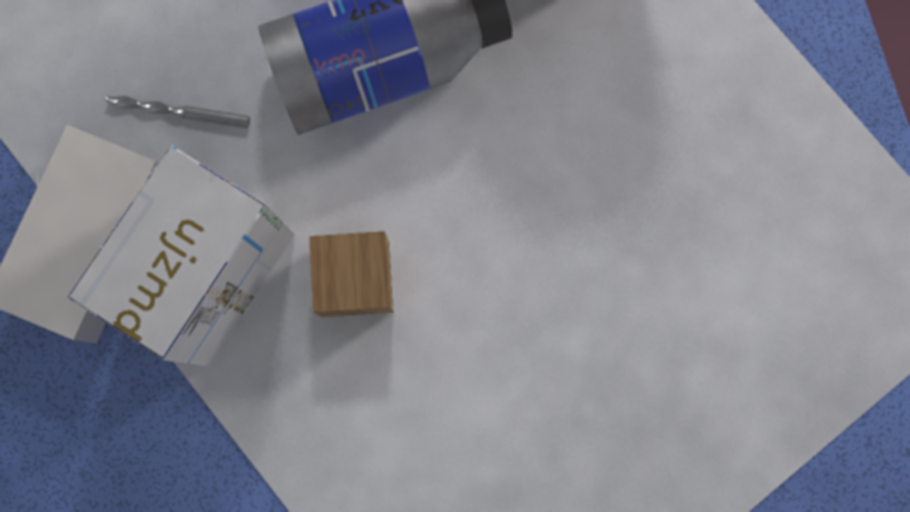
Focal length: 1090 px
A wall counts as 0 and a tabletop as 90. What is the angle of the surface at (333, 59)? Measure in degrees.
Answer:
74°
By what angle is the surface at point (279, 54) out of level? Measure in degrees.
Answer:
5°
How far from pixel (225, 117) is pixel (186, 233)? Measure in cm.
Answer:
9 cm
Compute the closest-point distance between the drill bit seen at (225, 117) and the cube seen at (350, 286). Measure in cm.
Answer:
6 cm
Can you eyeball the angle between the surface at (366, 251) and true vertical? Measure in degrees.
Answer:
90°
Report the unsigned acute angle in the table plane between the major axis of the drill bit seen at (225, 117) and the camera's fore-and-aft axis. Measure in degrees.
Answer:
81°
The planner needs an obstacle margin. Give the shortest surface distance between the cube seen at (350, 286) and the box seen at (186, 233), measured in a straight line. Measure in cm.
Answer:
1 cm
